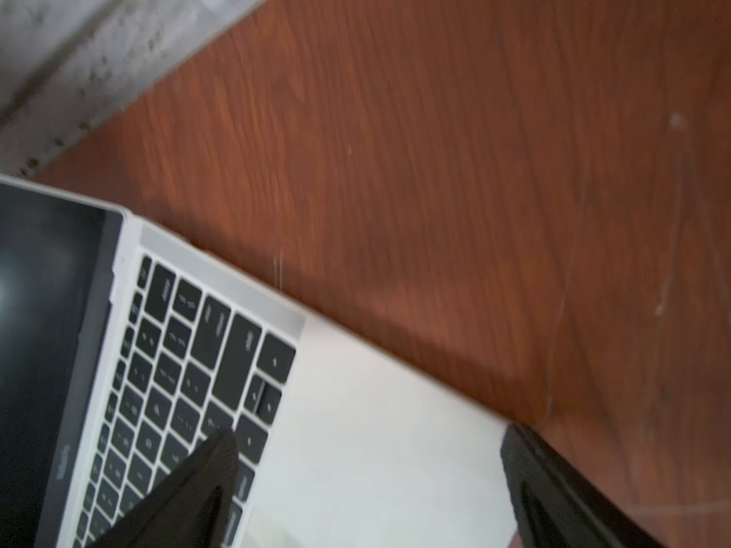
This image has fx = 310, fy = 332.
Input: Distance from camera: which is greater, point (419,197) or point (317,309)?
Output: Point (317,309).
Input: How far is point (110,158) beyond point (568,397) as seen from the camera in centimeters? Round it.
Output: 10cm.
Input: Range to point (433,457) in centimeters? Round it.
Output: 12cm.
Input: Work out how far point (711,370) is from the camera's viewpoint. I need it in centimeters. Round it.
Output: 9cm.
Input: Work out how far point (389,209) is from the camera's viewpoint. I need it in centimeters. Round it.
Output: 12cm.
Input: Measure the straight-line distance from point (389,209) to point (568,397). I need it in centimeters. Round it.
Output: 9cm.
